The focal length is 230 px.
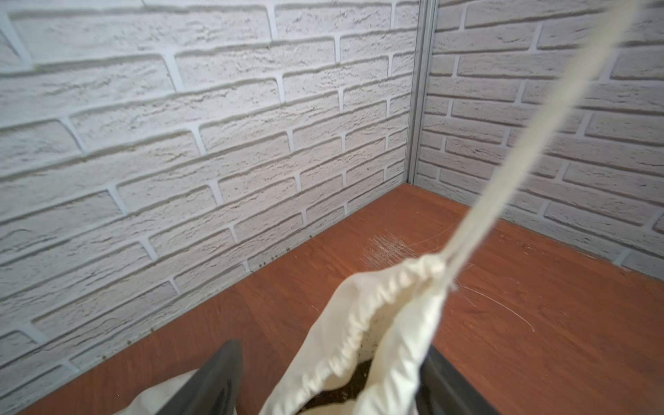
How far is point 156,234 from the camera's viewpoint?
1.301 feet

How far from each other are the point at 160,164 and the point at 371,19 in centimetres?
49.4

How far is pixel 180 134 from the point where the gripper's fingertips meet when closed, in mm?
394

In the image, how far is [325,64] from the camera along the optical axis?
1.547 ft

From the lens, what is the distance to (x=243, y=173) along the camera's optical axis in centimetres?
45.2

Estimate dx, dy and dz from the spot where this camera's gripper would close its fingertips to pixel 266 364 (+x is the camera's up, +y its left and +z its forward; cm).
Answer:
(-17.1, 9.5, 27.2)

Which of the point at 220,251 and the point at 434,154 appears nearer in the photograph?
the point at 220,251

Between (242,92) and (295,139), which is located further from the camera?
(295,139)

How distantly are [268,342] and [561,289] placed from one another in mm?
527

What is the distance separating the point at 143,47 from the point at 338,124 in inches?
14.17

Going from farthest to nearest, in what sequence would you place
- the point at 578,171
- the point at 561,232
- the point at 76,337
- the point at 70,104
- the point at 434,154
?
the point at 434,154 > the point at 561,232 > the point at 578,171 > the point at 76,337 > the point at 70,104

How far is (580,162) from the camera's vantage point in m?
0.469

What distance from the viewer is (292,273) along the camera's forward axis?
0.509 metres

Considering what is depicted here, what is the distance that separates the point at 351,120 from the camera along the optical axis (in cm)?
56.5

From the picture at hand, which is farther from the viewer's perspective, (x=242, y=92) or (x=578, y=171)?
(x=578, y=171)

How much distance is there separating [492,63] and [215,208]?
26.22 inches

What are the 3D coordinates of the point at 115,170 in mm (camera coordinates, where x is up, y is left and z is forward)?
(60, 304, 334)

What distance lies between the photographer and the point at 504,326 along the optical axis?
37.7cm

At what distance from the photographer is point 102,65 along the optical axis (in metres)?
0.289

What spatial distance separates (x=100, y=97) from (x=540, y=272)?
0.764 metres

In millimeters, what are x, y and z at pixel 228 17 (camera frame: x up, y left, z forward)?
(276, 148, 348)

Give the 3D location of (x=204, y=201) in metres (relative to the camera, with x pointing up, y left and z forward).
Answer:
(0.023, 0.224, 0.426)

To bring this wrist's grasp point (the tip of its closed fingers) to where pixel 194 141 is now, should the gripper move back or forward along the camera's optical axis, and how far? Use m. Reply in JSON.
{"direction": "forward", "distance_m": 0.287}

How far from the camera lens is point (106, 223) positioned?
1.147ft

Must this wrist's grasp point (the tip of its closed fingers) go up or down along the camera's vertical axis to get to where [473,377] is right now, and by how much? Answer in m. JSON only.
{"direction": "down", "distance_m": 0.164}

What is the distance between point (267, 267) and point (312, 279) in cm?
11.1

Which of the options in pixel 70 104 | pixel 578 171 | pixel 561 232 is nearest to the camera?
pixel 70 104
